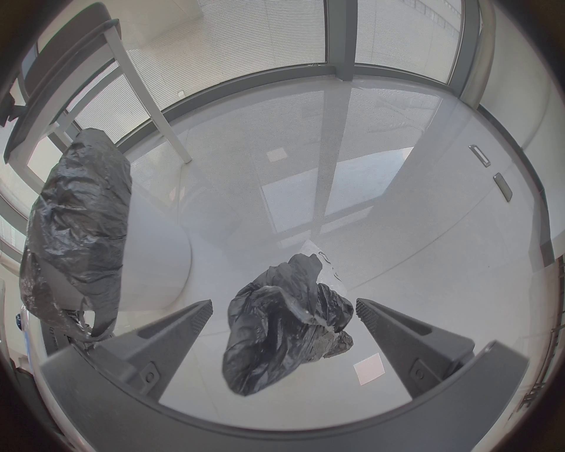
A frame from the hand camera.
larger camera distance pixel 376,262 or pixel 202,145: pixel 202,145
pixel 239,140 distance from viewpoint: 0.405 meters
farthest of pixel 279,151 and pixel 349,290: pixel 279,151
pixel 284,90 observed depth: 0.553 meters
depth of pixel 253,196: 0.306 meters
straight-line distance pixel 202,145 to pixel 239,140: 0.139 meters
